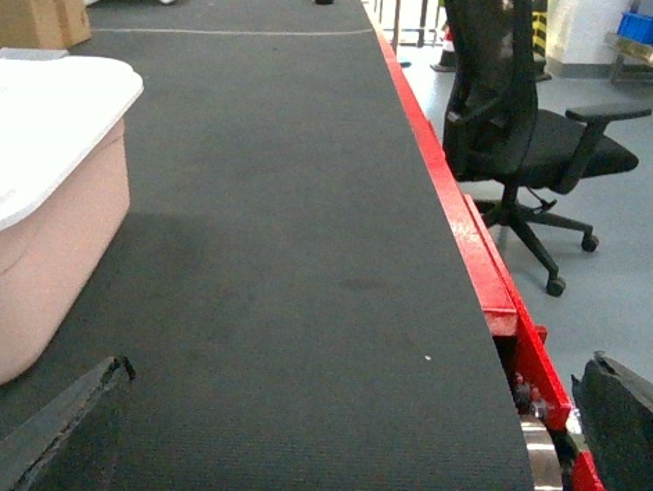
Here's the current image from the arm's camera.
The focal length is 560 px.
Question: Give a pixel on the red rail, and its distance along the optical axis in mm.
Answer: (458, 236), 586 millimeters

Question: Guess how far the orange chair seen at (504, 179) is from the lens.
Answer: no orange chair in view

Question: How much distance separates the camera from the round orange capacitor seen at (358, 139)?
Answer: not found

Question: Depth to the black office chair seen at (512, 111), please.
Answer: 1669 millimeters

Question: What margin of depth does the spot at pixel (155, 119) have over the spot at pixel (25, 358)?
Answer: 509 millimeters

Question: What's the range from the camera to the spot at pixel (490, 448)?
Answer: 358 millimeters

